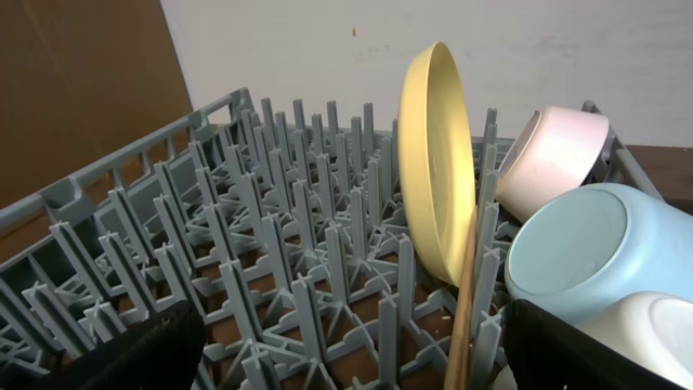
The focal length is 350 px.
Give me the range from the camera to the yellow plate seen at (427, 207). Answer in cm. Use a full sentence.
Relative to the camera, the yellow plate seen at (427, 207) sits at a depth of 21 cm.
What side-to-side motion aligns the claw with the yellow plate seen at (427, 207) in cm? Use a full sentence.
To line the gripper up with the yellow plate seen at (427, 207), it needs to move 5 cm right.
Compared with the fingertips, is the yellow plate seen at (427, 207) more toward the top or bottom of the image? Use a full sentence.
The yellow plate seen at (427, 207) is closer to the top edge than the fingertips.
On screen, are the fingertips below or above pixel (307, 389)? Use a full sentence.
In the shot, the fingertips are above pixel (307, 389).
